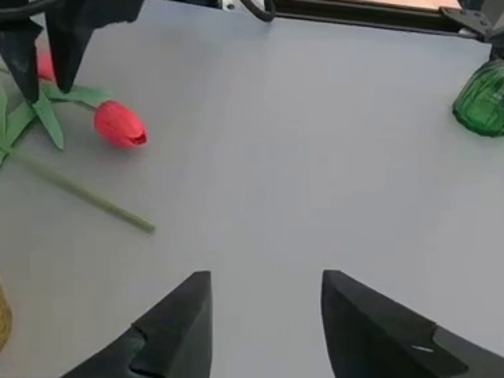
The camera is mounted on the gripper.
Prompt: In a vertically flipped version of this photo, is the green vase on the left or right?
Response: right

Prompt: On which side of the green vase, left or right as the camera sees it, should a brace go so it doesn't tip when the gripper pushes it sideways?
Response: right

